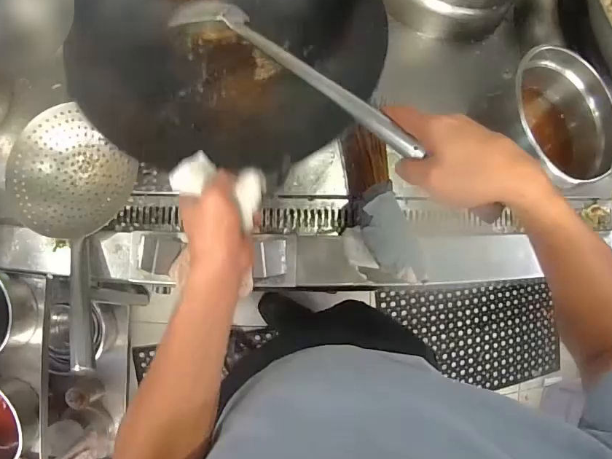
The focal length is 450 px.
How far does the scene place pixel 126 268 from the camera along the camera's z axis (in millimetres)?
653

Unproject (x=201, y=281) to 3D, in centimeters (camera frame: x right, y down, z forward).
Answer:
(-9.5, 4.8, 40.4)

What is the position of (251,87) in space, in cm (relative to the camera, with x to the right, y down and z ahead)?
(-7.7, -20.8, 63.4)

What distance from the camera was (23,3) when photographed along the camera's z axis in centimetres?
66.1

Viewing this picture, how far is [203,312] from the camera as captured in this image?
39.5 centimetres

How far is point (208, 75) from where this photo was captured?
0.624 metres

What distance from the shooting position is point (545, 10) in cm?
77.3

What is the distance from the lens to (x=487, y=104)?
0.775 meters

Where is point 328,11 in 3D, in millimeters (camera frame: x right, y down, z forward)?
(43, -304, 581)

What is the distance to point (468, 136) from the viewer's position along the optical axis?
1.097 feet

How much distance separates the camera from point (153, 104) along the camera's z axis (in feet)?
1.890

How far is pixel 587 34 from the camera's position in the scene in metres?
0.713
